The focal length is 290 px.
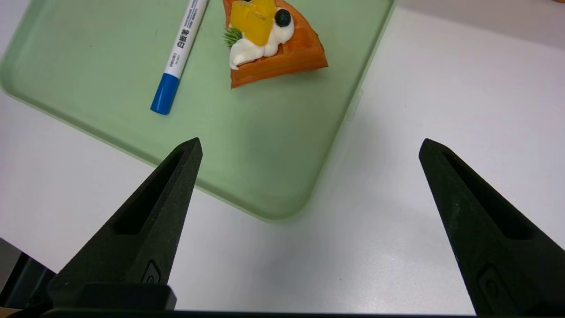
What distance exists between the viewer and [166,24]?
0.986ft

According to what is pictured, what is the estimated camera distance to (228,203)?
0.261 meters

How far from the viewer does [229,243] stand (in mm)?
259

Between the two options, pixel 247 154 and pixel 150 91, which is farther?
pixel 150 91

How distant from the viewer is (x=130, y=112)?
0.294 meters

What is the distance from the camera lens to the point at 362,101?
0.254 meters

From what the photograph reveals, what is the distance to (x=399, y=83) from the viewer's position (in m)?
0.251

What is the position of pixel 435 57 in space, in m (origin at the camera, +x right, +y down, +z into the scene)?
(0.132, -0.091, 0.249)

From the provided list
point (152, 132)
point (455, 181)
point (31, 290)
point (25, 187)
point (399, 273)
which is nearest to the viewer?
point (455, 181)

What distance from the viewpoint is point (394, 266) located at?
23.2cm

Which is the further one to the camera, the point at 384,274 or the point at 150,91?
the point at 150,91

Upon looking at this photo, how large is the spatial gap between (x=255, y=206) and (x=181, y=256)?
0.278 ft

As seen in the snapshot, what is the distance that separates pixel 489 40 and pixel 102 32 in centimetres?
38.6

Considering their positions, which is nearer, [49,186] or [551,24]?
[551,24]

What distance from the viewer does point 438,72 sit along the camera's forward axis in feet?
0.808

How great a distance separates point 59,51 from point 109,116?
0.351 feet

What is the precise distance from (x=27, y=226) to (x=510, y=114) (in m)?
0.474

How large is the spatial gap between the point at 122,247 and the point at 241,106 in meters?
0.215

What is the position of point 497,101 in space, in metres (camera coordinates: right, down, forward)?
(0.176, -0.049, 0.235)

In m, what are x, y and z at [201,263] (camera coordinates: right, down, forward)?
(-0.076, 0.093, 0.261)

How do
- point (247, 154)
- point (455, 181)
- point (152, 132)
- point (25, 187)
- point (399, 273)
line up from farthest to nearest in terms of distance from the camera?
point (25, 187)
point (152, 132)
point (247, 154)
point (399, 273)
point (455, 181)

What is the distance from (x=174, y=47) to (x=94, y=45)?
11.1cm

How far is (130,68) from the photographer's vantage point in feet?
0.988
